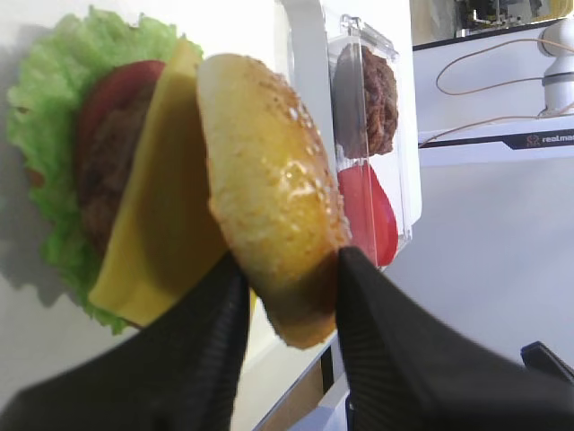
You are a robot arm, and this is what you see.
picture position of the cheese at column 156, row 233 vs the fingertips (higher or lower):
Higher
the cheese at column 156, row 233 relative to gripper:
Left 3.7 centimetres, up 1.6 centimetres and forward 0.6 centimetres
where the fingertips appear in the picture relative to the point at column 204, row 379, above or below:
Above
